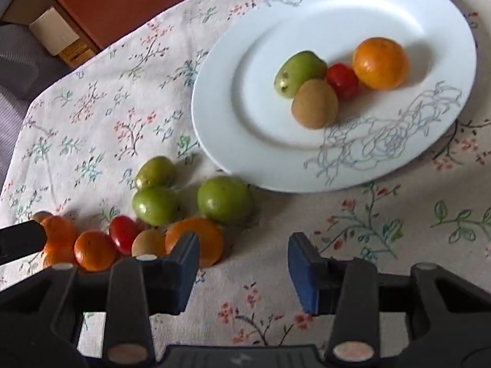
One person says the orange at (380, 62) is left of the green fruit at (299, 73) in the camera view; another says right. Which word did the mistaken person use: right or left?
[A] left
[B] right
[A] left
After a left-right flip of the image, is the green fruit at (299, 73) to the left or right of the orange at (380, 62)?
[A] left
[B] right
[B] right
